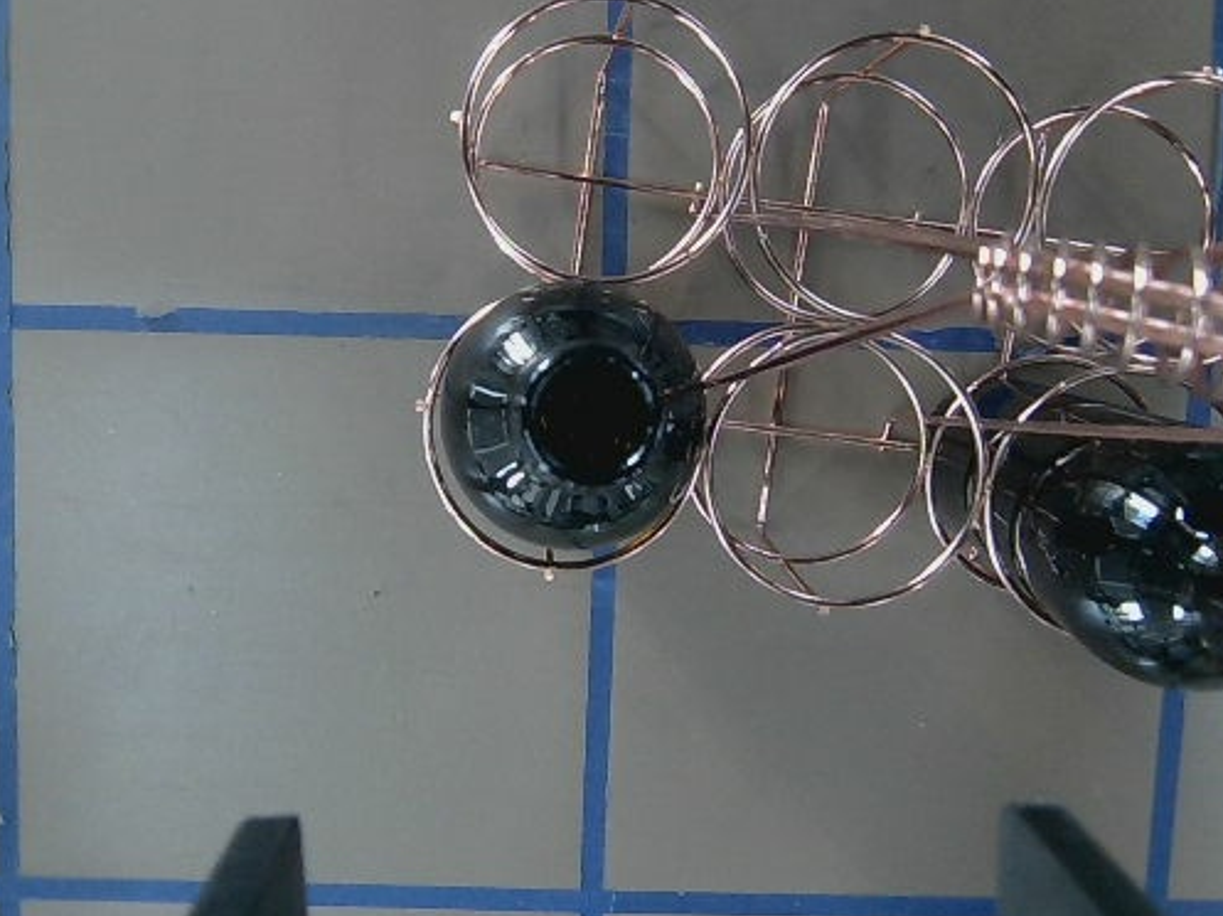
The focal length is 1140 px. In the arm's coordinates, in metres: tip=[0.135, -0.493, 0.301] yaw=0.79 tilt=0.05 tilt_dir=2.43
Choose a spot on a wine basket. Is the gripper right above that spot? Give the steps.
Wine basket: pixel (1111, 291)
Going straight down, the gripper lands at: (595, 527)
Gap right in the picture ≈ 0.055 m
Gap up in the picture ≈ 0.073 m
Picture right, in the arm's axes = (cos(yaw), sin(yaw)) = (cos(0.79), sin(0.79)) = (0.704, 0.710)
Picture up, in the arm's axes = (-sin(yaw), cos(yaw)) = (-0.710, 0.704)
Move = gap right × picture right + gap up × picture up = 0.055 × (0.704, 0.710) + 0.073 × (-0.710, 0.704) = (-0.013, 0.090) m
Goal = tip + move = (0.135, -0.493) + (-0.013, 0.090) = (0.122, -0.403) m
Length of the move = √((-0.013)² + 0.090²) = 0.091 m
Lined up (within 0.02 m)? 0.091 ≥ 0.02, so no
